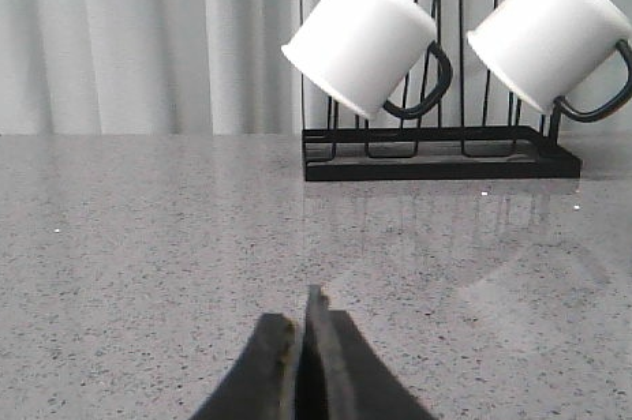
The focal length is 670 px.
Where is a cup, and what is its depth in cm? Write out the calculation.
Position in the image: (367, 33)
Endpoints: (317, 6), (439, 100)
Size in pixels = sqrt((439 - 317)^2 + (100 - 6)^2) = 154 px
Actual size ≈ 12.2 cm
Distance = focal length * actual size / size in pixels = 670 * 12.2 / 154 = 53.1 cm
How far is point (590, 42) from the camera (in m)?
0.488
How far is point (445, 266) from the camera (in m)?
0.397
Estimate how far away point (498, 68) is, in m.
0.501
